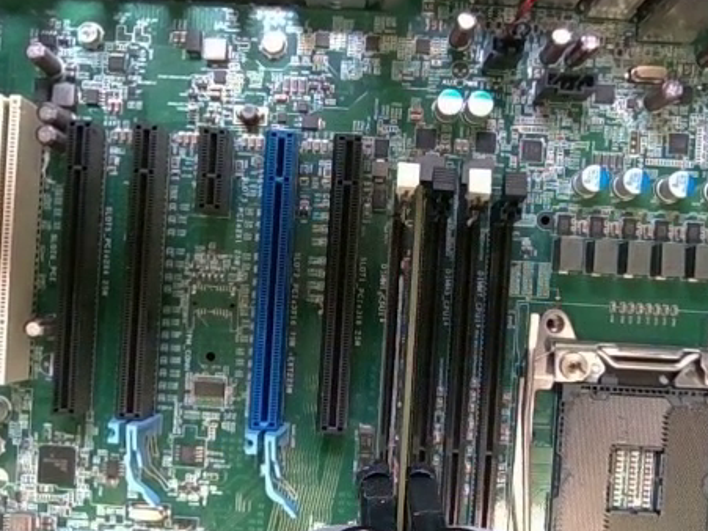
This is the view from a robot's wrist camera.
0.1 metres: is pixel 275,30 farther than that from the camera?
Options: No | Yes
Yes
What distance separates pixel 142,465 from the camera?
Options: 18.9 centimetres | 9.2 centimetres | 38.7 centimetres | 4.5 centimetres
18.9 centimetres
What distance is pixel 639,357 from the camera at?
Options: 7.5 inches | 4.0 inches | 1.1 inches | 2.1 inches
7.5 inches
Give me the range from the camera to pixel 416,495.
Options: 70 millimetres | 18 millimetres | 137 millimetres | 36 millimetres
137 millimetres
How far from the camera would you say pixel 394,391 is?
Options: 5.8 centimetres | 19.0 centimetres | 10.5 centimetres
19.0 centimetres
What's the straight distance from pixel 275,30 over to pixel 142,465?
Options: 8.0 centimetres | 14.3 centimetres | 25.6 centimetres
14.3 centimetres
